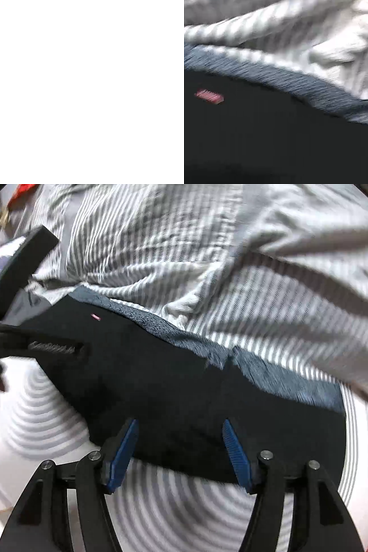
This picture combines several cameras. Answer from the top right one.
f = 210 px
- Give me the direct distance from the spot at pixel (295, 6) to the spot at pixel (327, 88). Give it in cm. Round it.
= 10
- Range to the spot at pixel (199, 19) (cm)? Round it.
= 25
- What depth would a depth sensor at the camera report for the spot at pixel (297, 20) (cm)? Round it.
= 25
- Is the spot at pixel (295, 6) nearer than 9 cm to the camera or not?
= no
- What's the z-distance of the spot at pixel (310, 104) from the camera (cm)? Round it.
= 21
